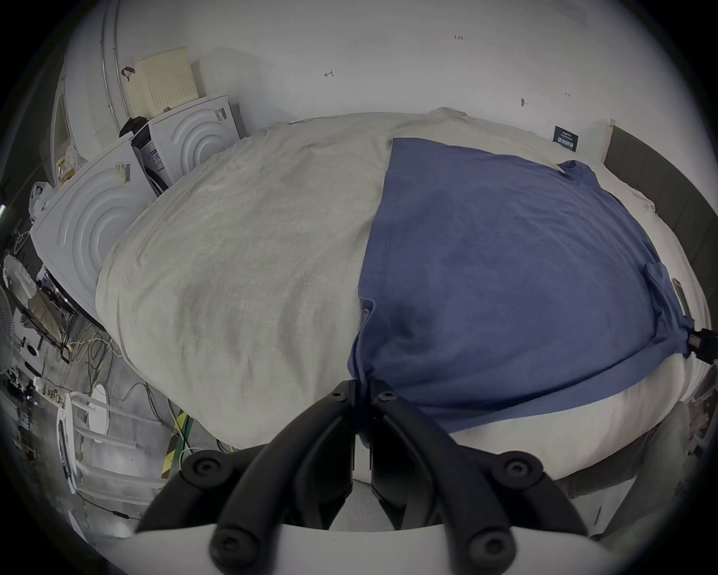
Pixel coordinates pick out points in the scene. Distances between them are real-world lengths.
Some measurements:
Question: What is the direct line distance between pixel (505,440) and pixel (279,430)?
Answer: 15 centimetres

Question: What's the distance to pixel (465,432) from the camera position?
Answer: 11 centimetres

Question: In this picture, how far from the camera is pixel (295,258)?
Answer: 20 centimetres

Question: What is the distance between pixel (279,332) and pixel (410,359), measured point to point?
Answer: 10 centimetres

